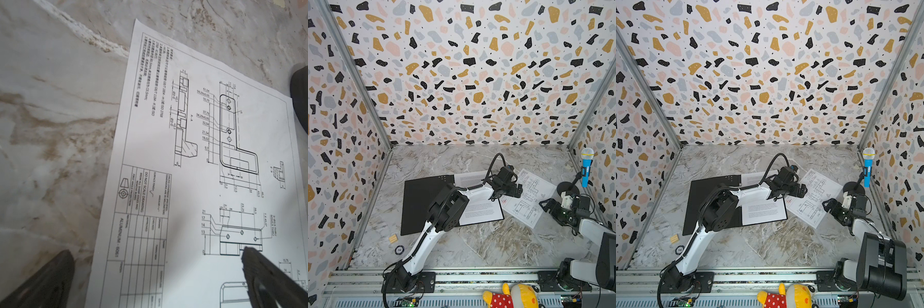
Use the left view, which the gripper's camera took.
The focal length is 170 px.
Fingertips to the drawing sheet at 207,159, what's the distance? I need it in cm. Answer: 8.8
